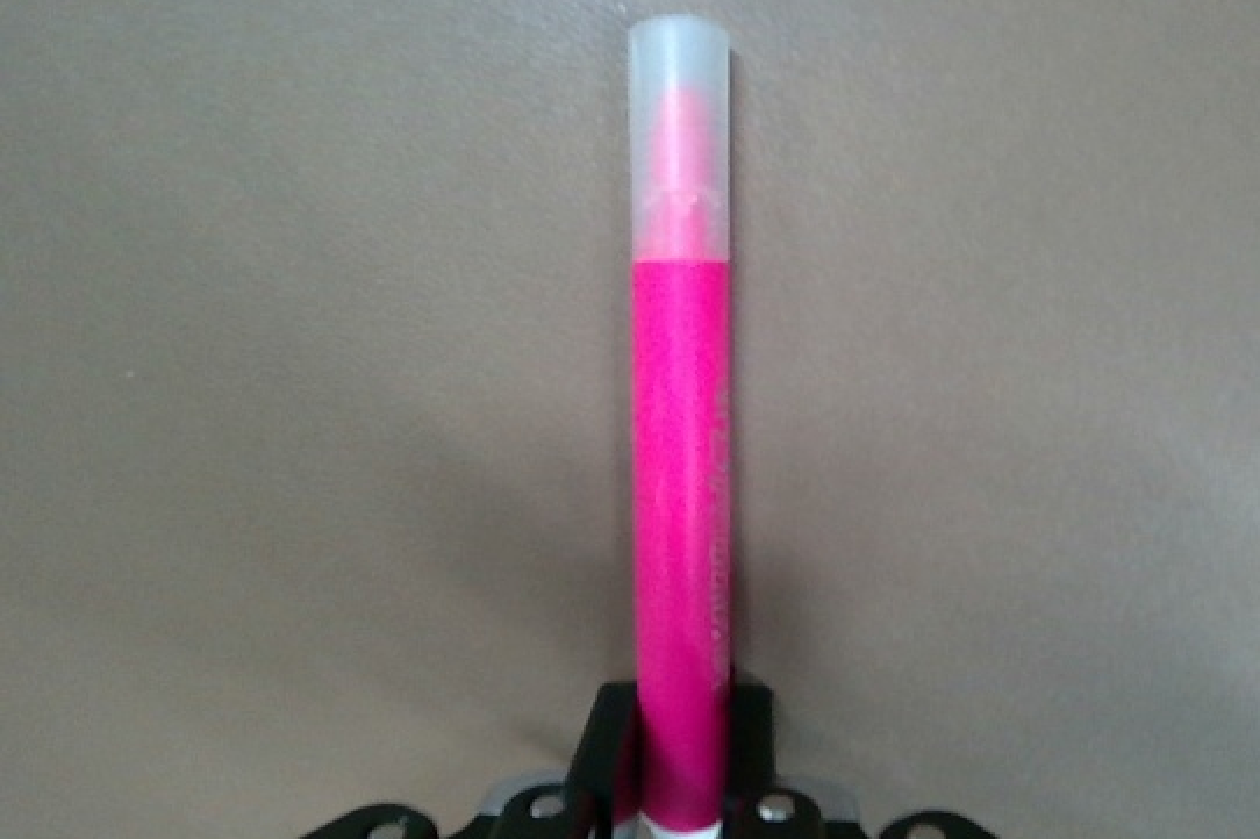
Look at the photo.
**Question:** Roughly how long would you say the pale translucent cap at x=679, y=52 is (m)?
**Answer:** 0.035 metres.

**Question:** I'm about to grab the pale translucent cap at x=679, y=52. How wide is it (m)?
**Answer:** 0.014 metres.

